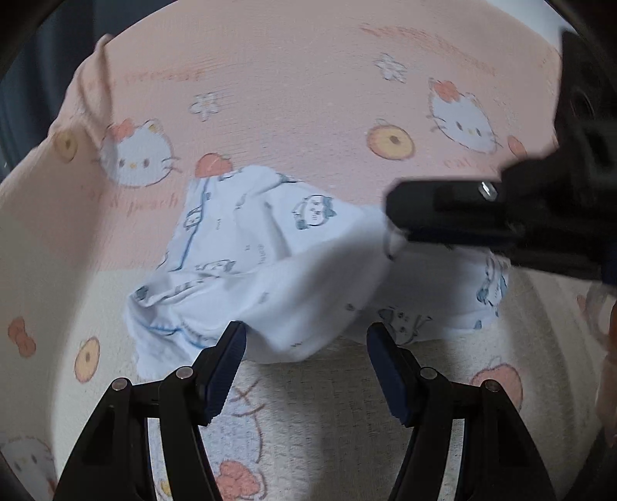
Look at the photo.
**Which is closer to the camera if you compare the surface at (231, 348) and the surface at (259, 138)?**
the surface at (231, 348)

**nearer the camera? the surface at (255, 138) or the surface at (234, 230)**
the surface at (234, 230)

**For the log: distance between the surface at (160, 250) and the surface at (234, 230)?**
116 millimeters

**The surface at (260, 428) and the surface at (160, 250): how much farther off is the second one?**
144 millimeters

**How far apart, point to point, are the surface at (125, 221) and the surface at (260, 428)?**
384 millimeters

